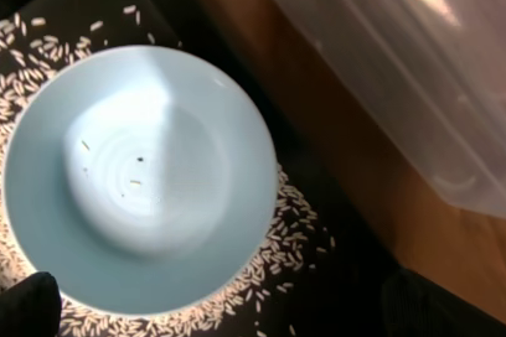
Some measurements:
Q: Looking at the gripper, is the pale blue bowl at (140, 174) off to its left or its right?
A: Left
Q: Checking: how far is the pale blue bowl at (140, 174) from my camera right now?
A: 8.8 in
